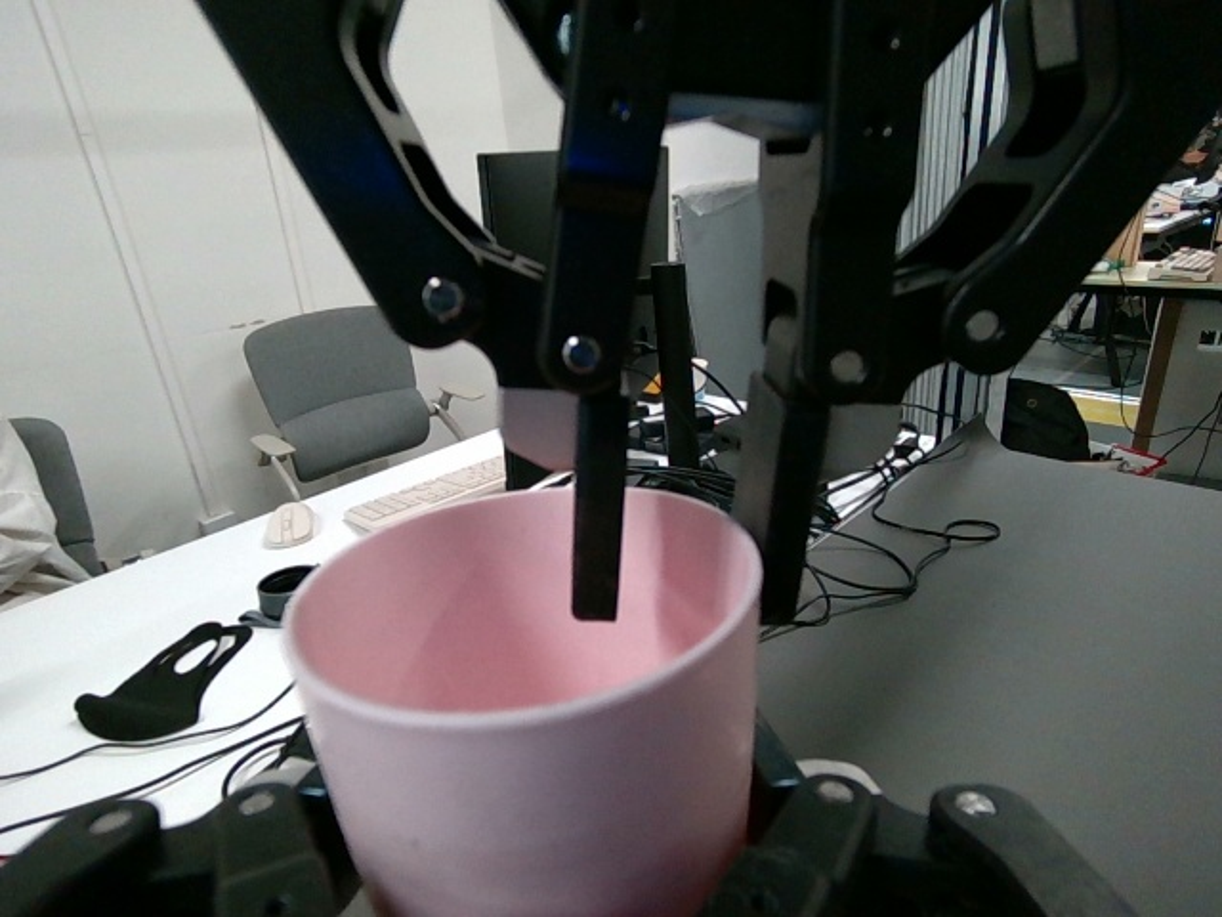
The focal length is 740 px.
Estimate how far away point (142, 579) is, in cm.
96.2
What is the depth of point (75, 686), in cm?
75.2
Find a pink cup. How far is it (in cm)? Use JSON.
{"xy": [537, 763], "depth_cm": 7.6}
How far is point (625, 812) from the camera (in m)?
0.082
